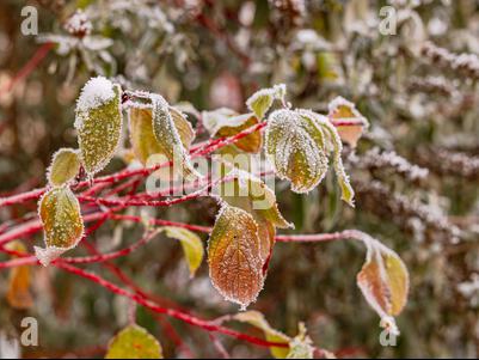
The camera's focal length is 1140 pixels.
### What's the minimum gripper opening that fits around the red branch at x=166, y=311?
4mm.

